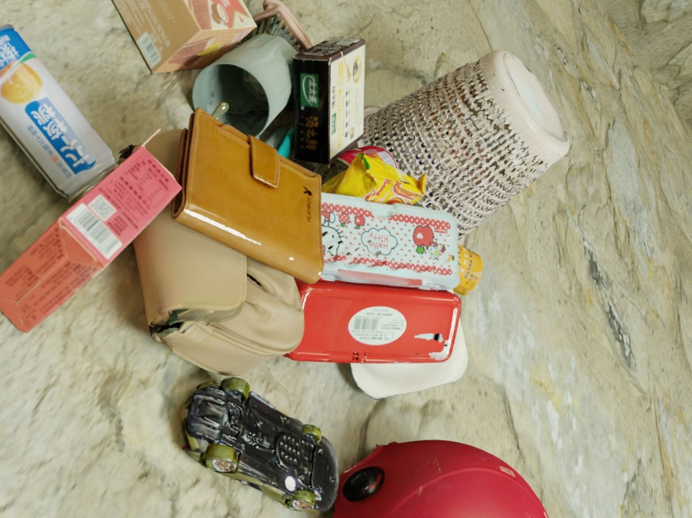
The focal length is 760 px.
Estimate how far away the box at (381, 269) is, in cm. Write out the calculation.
Edge pixels: (297, 284), (458, 284)
True span ≈ 15.2 cm
Span in the image = 458 - 297 = 161 px
Depth = focal length * true span / span in the image = 760 * 15.2 / 161 = 71.8 cm
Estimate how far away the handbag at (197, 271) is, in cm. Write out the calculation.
Edge pixels: (147, 147), (297, 346)
True span ≈ 20.6 cm
Span in the image = sqrt((297 - 147)^2 + (346 - 147)^2) = 249 px
Depth = focal length * true span / span in the image = 760 * 20.6 / 249 = 62.9 cm
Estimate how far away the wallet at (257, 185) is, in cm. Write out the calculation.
Edge pixels: (195, 109), (315, 282)
True span ≈ 16.5 cm
Span in the image = sqrt((315 - 195)^2 + (282 - 109)^2) = 211 px
Depth = focal length * true span / span in the image = 760 * 16.5 / 211 = 59.4 cm
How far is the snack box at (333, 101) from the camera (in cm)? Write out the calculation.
Edge pixels: (329, 38), (327, 163)
True span ≈ 13.2 cm
Span in the image = sqrt((329 - 327)^2 + (163 - 38)^2) = 125 px
Depth = focal length * true span / span in the image = 760 * 13.2 / 125 = 80.3 cm
